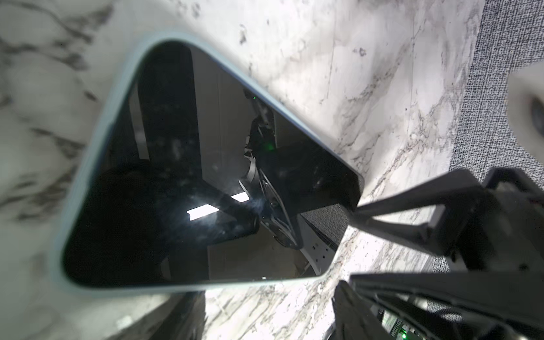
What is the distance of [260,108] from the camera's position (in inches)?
3.77

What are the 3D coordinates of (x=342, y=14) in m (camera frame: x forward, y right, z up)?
(0.126, 0.040, 0.083)

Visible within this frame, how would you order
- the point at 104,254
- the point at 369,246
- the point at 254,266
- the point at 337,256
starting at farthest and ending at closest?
the point at 369,246, the point at 337,256, the point at 254,266, the point at 104,254

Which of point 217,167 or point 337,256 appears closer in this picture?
point 217,167

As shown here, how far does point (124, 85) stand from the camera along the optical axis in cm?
6.3

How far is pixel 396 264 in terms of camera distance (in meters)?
0.339

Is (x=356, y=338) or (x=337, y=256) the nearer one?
(x=356, y=338)

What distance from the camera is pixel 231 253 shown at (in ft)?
0.329

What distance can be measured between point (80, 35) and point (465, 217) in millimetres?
206

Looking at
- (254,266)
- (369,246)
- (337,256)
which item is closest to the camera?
(254,266)

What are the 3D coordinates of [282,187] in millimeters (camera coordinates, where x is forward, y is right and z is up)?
(114, 5, -9)

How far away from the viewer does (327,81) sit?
0.129m

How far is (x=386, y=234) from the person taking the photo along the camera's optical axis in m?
0.166

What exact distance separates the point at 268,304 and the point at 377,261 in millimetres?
191

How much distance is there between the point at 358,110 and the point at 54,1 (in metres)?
0.160

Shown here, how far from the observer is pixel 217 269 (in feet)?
0.316

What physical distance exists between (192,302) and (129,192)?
1.65 inches

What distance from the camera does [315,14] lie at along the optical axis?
0.111 metres

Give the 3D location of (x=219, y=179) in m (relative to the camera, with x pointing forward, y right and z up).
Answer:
(0.089, -0.021, -0.004)

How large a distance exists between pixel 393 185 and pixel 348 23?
0.591ft

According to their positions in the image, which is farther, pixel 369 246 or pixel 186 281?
pixel 369 246

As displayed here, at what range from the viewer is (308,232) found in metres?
0.139

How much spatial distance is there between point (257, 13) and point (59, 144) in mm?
80
